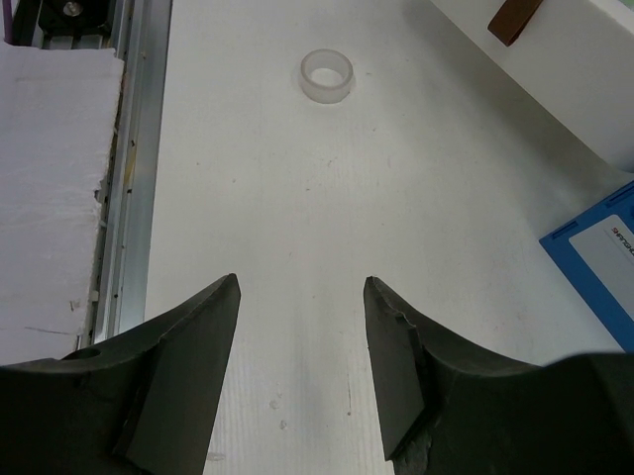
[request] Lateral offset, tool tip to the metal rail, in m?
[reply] left by 0.16 metres
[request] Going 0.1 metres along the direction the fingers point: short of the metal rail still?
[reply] yes
